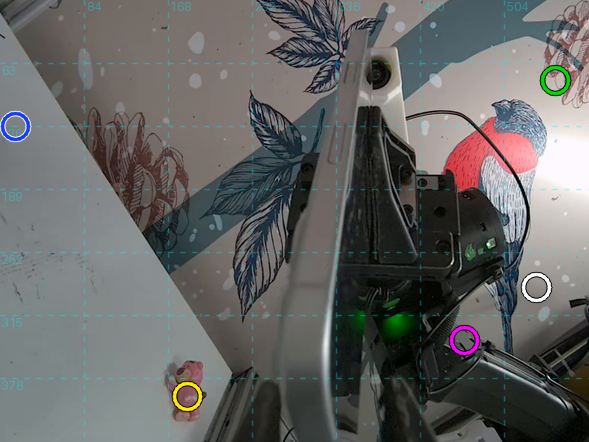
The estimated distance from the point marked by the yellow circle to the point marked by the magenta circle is 34 cm.
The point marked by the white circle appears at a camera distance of 67 cm.
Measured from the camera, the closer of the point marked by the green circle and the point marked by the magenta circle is the point marked by the magenta circle.
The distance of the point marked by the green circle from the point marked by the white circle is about 34 cm.
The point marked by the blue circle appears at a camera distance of 52 cm.
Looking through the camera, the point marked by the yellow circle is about 51 cm away.
